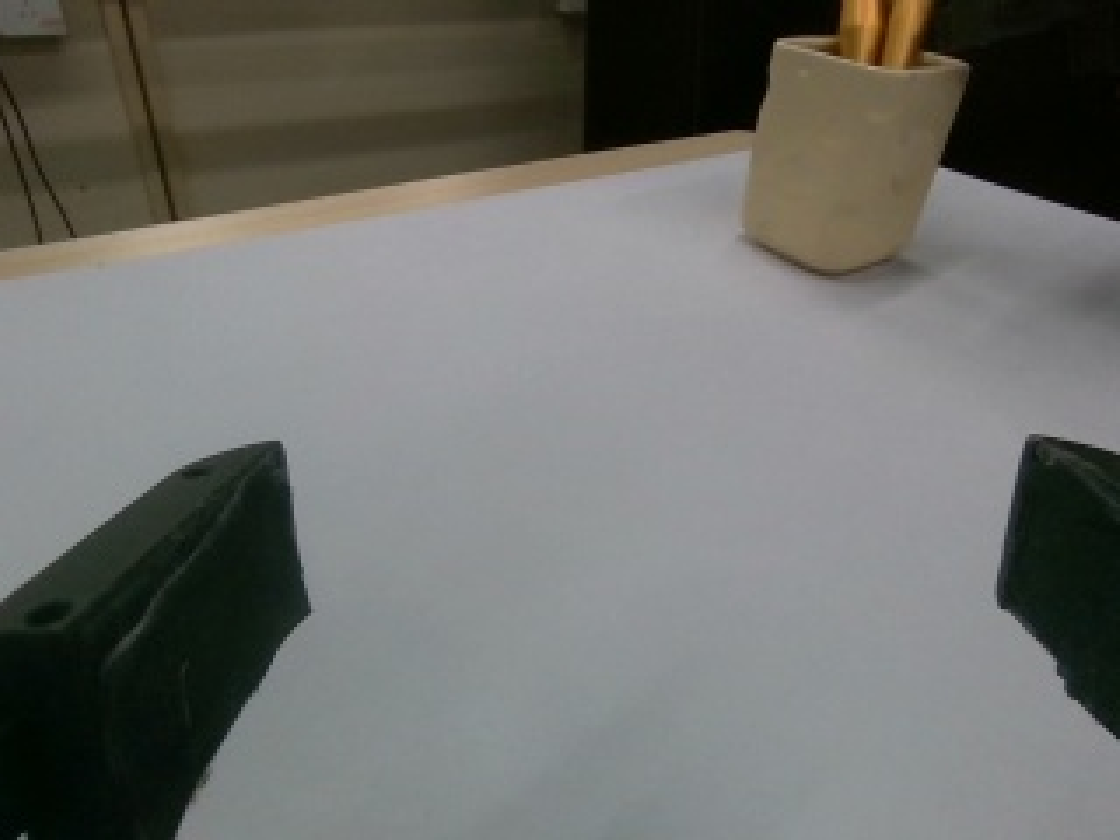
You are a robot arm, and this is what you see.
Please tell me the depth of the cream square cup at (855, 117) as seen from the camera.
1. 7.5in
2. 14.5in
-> 2.
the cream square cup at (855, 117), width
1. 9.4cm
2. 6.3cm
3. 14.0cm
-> 1.
